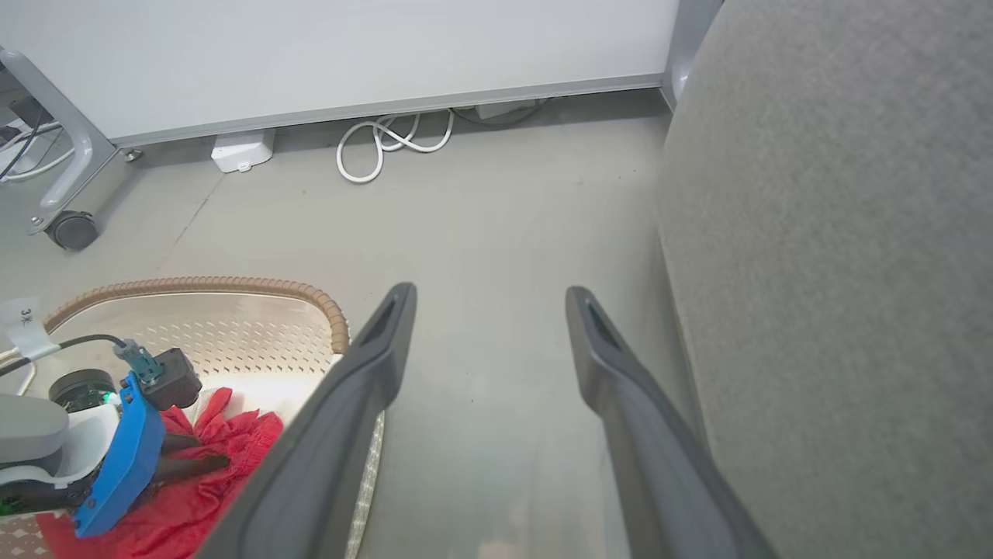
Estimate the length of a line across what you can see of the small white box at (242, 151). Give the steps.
True size ≈ 10.3 cm
Edges: (211, 154), (273, 149)
Apparent size = √((273 - 211)² + (154 - 149)²) = 62 px
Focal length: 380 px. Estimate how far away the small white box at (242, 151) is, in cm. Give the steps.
Depth = focal length × true size / apparent size = 380 × 10.3 / 62 = 63.1 cm
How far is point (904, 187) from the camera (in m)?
0.102
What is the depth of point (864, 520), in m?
0.105
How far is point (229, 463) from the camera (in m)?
0.315
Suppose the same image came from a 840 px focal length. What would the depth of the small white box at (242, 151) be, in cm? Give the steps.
Depth = focal length × true size / apparent size = 840 × 10.3 / 62 = 139.5 cm
